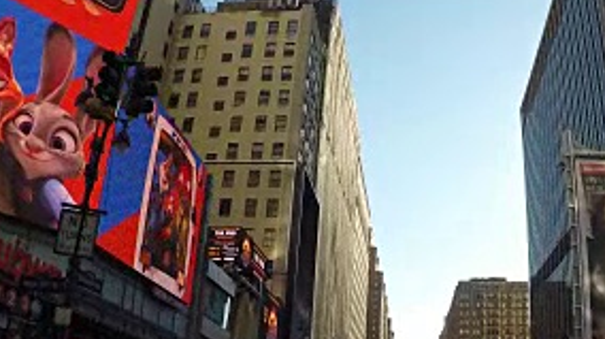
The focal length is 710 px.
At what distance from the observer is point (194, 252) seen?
167ft

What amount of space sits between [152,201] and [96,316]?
9561mm

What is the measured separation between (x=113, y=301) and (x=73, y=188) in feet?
21.2

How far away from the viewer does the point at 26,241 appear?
34862 mm

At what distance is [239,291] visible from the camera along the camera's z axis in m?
64.0

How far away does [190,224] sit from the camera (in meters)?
49.4

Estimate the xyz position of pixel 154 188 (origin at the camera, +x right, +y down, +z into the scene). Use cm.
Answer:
(-874, 126, 4449)

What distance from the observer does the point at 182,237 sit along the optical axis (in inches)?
1875

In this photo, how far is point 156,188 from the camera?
4480 centimetres

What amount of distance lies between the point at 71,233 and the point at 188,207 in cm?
3153

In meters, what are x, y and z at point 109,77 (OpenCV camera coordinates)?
(-3.60, -1.70, 14.29)

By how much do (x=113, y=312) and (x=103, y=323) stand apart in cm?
128

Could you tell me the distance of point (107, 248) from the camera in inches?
1523

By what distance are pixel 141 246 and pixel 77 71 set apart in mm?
10114

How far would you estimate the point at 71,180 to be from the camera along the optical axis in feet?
121

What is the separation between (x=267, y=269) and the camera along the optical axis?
246 feet

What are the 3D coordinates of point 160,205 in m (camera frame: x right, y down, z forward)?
(-8.49, 2.32, 45.02)

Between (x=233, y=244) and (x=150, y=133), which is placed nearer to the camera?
(x=150, y=133)

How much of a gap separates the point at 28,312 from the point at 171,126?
18.2 meters
